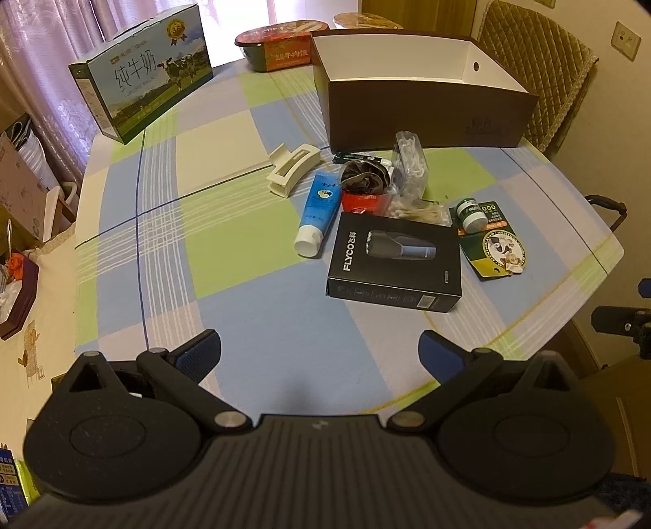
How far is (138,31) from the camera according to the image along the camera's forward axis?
355 millimetres

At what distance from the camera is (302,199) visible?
1.259 feet

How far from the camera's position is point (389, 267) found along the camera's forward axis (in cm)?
27.4

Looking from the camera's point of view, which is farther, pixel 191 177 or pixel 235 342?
pixel 191 177

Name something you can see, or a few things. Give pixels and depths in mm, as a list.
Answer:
- black shaver carton (395,263): 276 mm
- checked desk (261,326): 297 mm

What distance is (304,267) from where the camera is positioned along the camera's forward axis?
33.1 cm

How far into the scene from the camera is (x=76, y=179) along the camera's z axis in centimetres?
123.7

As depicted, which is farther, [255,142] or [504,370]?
[255,142]

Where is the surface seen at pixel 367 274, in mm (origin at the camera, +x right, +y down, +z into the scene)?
(41, 12, 272)

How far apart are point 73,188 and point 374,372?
5.677 feet

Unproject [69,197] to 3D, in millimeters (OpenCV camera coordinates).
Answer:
(-1285, -322, 1129)

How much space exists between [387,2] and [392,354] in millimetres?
915

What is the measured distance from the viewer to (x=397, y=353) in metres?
0.275

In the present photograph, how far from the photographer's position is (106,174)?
1.439 feet

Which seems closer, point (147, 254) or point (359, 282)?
point (359, 282)

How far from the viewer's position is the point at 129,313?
30.8cm

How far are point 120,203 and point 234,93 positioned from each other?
31.9cm

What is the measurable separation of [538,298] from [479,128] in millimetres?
271
